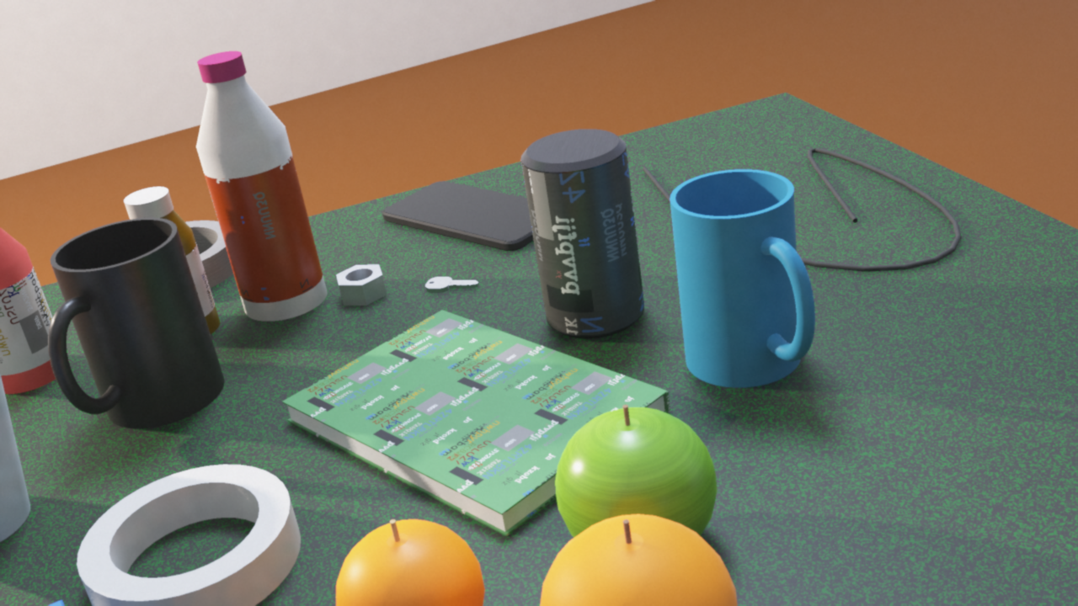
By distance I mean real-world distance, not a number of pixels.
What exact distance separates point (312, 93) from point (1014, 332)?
3791mm

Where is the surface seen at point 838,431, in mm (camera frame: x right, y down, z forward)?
(161, 69, 628)

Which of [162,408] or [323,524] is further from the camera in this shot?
[162,408]

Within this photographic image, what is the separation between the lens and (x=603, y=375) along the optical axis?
0.685m

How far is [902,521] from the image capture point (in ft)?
1.826

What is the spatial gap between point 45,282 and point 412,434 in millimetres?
2658

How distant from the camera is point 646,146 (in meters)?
1.051

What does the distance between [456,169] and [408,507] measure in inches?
108.48

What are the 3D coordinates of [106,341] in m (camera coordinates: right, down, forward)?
(-0.262, 0.023, 0.706)

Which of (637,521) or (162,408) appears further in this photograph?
(162,408)

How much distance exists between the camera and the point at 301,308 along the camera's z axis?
33.29 inches

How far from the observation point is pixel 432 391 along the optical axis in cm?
69.6

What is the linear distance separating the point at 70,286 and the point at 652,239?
0.408 metres

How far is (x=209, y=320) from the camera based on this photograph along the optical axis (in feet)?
2.745

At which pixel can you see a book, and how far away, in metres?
[466, 414], 0.669 metres

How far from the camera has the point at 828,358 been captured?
693 millimetres

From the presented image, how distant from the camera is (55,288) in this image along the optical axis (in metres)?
0.956

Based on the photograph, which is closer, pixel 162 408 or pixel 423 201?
pixel 162 408

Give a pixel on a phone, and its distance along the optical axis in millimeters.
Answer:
[466,215], 947 millimeters
